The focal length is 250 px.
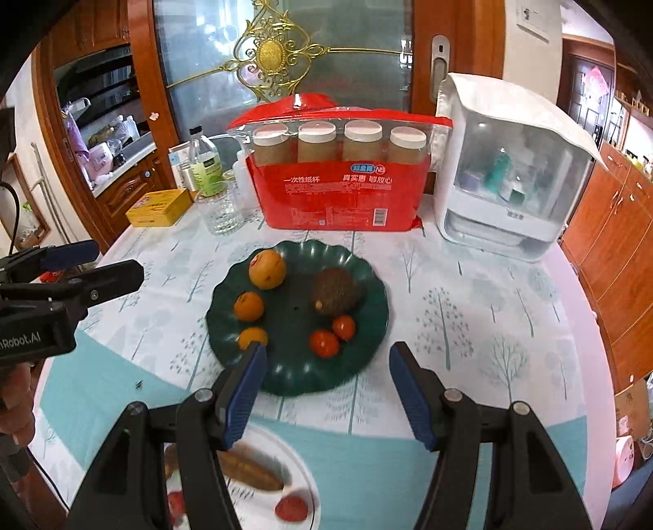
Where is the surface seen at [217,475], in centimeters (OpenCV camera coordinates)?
(-2.8, 5.0, 4.5)

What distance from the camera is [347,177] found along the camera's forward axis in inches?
13.80

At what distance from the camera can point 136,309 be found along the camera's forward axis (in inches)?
13.77

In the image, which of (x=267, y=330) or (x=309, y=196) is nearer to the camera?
(x=267, y=330)

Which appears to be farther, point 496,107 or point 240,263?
point 240,263

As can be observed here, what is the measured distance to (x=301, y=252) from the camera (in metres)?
0.389

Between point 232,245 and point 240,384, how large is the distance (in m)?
0.400

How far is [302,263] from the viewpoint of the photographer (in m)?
0.382

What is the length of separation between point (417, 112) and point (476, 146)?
0.209 meters

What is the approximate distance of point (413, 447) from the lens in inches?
8.45

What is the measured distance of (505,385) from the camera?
0.243m

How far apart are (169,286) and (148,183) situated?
1.395m

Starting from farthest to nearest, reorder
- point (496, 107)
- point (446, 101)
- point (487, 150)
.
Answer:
point (446, 101) → point (487, 150) → point (496, 107)

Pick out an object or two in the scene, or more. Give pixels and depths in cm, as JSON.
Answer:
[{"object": "browned banana", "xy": [251, 467], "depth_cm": 18.7}, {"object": "white plate", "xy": [302, 481], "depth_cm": 19.8}, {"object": "dark green scalloped plate", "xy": [302, 375], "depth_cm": 27.0}, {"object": "brown fuzzy fruit", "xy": [337, 292], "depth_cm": 28.5}, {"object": "sticker", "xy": [254, 261], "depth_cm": 33.4}]

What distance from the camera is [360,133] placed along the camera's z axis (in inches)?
11.83

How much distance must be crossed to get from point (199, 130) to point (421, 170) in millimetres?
463

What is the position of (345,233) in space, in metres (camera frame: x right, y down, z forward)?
(0.032, -0.084, 0.442)

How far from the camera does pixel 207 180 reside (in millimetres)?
495
